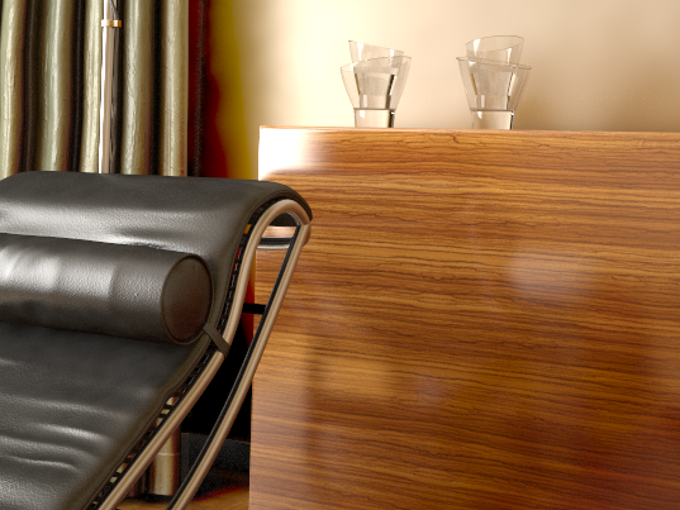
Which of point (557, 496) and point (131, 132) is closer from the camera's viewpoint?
point (557, 496)

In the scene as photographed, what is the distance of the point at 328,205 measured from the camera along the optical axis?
228cm

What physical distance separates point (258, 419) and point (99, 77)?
0.89 m

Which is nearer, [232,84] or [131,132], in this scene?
[131,132]

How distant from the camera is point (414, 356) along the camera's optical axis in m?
2.22

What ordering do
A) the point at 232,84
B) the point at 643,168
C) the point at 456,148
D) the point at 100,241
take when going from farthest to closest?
the point at 232,84 > the point at 456,148 > the point at 643,168 > the point at 100,241

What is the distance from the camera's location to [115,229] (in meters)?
1.78

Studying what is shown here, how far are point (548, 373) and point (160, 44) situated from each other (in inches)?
49.4

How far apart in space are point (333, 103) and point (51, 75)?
2.25 ft

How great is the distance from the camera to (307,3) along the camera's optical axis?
9.09ft

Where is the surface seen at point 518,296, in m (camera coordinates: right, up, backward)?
(0.33, -0.08, -2.11)

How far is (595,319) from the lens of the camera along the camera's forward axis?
2048mm

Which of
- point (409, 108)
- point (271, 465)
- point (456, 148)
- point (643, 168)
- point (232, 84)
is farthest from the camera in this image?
point (232, 84)

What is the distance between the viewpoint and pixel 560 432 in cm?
210

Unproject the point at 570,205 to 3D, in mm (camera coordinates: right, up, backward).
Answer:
(421, 91, -2051)

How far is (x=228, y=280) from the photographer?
168 centimetres

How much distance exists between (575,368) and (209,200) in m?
0.77

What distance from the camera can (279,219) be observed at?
192cm

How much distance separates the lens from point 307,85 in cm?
279

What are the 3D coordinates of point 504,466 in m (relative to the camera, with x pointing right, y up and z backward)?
(0.31, -0.39, -2.15)

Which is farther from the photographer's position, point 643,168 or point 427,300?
point 427,300

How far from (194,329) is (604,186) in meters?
0.83

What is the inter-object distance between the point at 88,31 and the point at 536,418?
4.51ft
